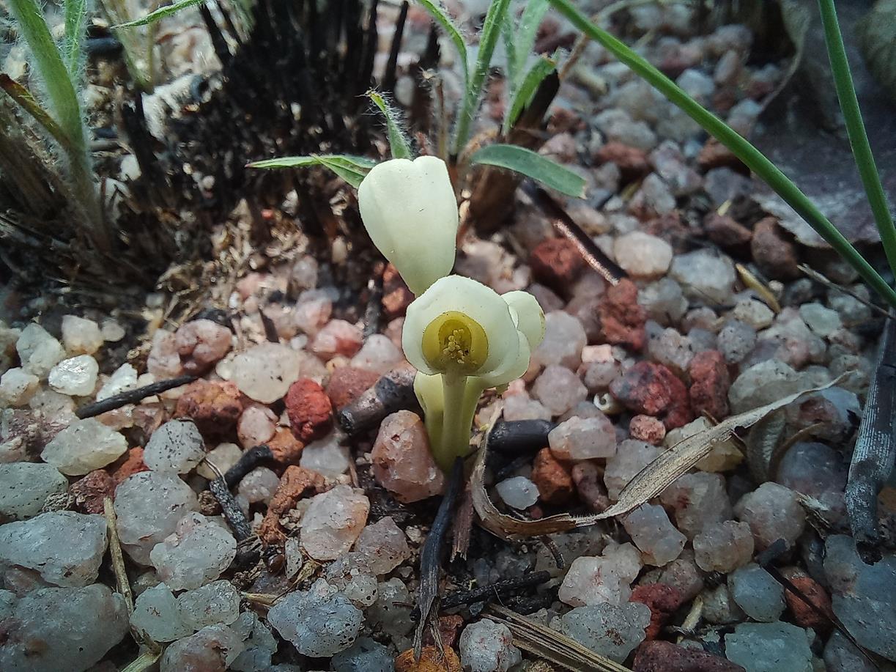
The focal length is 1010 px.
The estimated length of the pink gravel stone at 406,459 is 1.2 cm.
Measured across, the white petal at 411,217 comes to 1.1 cm.
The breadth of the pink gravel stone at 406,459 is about 0.8 cm.
